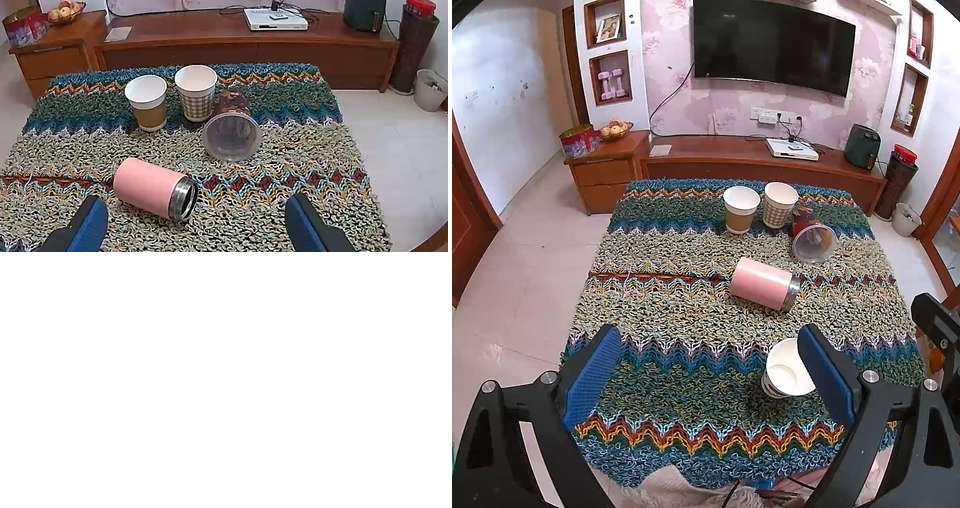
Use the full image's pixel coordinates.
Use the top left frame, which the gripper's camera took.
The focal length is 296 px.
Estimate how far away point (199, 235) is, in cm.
37.3
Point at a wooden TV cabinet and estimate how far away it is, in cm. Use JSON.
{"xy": [241, 46], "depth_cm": 147.5}
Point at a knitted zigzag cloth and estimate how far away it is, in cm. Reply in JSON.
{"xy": [241, 242], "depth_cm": 36.1}
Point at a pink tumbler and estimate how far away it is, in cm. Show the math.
Position in the image: (156, 188)
Opposite edges: (146, 212), (163, 167)
Size in pixels = √((163 − 146)² + (212 − 167)²) = 48 px
Actual size ≈ 6.4 cm
Depth = focal length × actual size / size in pixels = 296 × 6.4 / 48 = 39.5 cm
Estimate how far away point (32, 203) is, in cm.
42.0
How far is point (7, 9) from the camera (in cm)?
242.5
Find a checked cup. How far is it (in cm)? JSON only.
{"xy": [197, 92], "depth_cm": 48.3}
